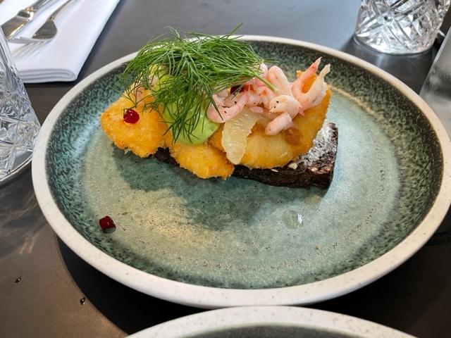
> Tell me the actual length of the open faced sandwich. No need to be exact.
13cm
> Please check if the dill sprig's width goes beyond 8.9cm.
No
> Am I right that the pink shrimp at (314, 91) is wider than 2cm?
No
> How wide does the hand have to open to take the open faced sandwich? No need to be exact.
8cm
